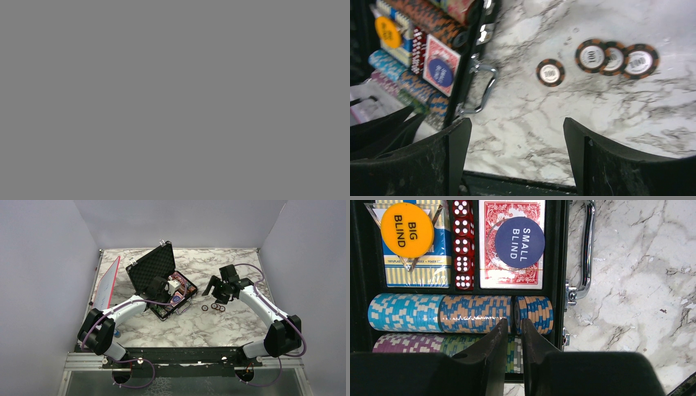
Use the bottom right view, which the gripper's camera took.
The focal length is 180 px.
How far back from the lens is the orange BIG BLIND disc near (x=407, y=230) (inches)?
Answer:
Roughly 6.4 inches from the viewpoint.
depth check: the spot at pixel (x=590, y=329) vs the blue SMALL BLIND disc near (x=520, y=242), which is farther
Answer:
The farther one is the spot at pixel (x=590, y=329).
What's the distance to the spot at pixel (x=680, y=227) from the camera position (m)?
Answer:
The camera is 0.198 metres from the spot at pixel (x=680, y=227).
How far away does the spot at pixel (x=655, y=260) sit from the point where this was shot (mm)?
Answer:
Maybe 204 millimetres.
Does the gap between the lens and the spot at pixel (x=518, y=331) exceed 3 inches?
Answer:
Yes.
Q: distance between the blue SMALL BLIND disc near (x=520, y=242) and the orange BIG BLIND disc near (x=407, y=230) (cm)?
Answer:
Best guess: 10.5 centimetres.
